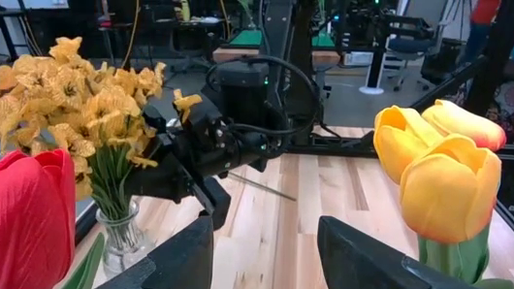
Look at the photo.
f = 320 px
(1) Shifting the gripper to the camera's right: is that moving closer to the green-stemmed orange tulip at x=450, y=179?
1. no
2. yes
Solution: 2
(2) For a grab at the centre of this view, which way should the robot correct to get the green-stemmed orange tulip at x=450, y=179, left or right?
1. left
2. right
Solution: 2
